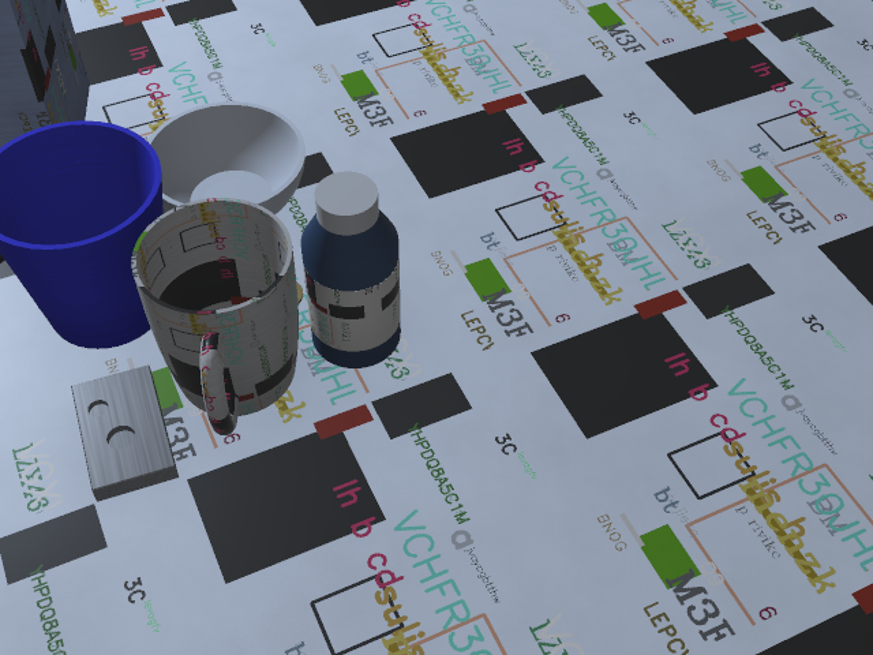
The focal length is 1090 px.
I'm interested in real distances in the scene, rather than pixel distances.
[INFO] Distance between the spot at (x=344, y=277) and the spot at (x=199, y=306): 9.8 centimeters
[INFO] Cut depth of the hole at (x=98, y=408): 0.4 centimeters
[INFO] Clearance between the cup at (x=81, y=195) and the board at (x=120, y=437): 2.5 centimeters
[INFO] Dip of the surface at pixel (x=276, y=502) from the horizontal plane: 0 deg
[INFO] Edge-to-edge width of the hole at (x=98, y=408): 1.0 centimeters
